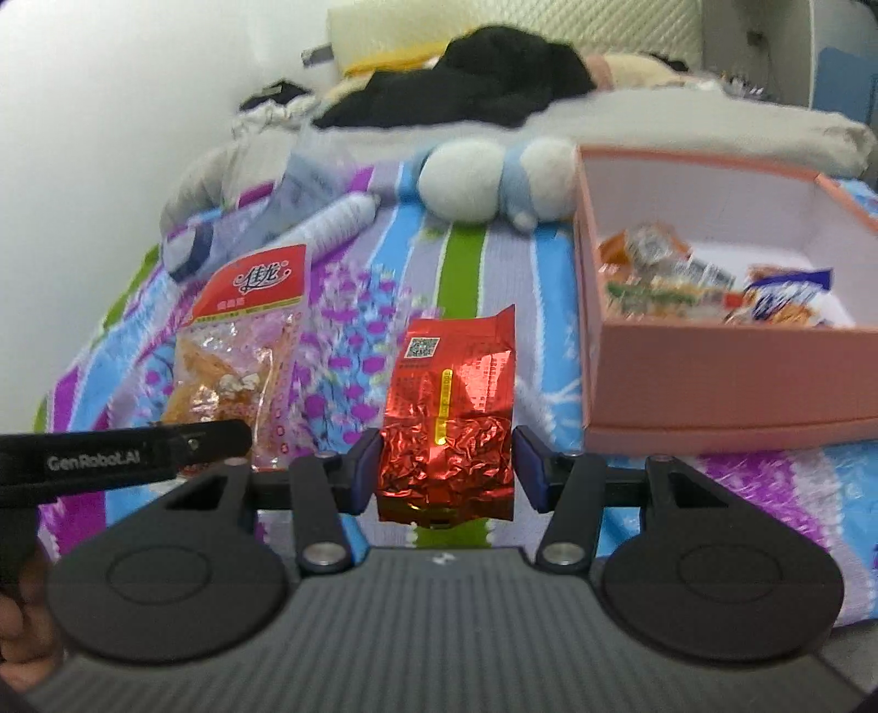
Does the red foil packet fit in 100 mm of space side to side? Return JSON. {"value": true}
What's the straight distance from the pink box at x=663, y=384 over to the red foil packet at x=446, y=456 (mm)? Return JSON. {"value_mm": 144}
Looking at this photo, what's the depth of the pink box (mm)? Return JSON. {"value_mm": 206}
